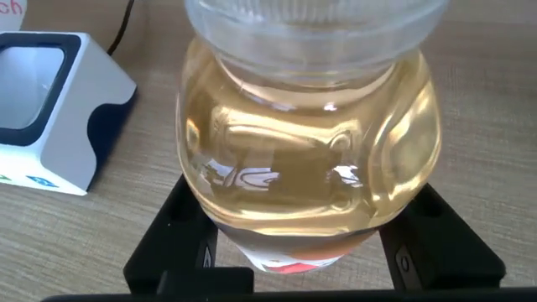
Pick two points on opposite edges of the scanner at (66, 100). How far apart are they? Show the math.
Physical span: about 12.0 cm
Opposite edges: (62, 192), (69, 32)
Apparent span = sqrt((69 - 62)^2 + (192 - 32)^2) = 160 px
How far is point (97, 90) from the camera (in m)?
0.212
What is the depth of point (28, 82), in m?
0.194
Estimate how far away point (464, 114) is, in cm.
21.2
